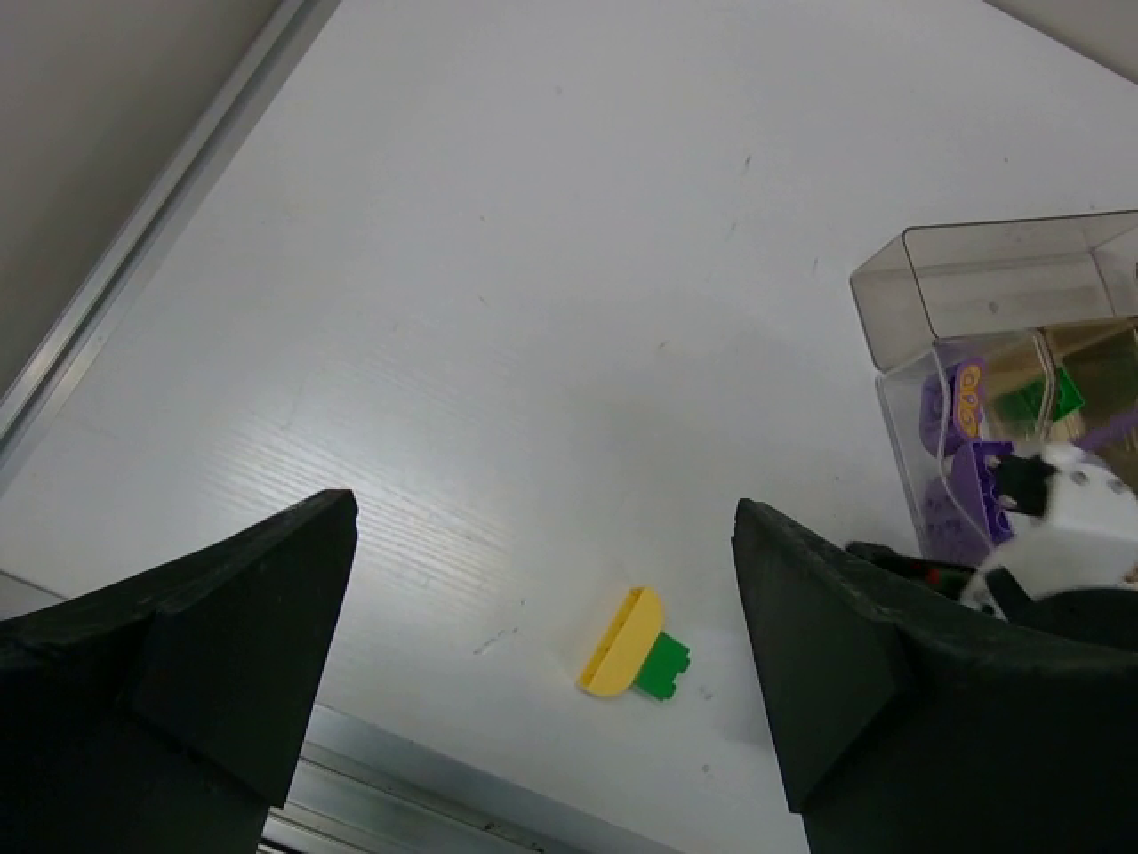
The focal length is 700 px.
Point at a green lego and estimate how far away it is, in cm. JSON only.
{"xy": [669, 657], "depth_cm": 37.2}
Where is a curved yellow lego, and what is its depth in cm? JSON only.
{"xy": [614, 666], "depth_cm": 36.4}
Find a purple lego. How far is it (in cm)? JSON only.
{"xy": [953, 541], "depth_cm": 42.1}
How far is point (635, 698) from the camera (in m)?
0.393
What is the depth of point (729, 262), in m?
0.472
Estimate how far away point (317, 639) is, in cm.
13.0
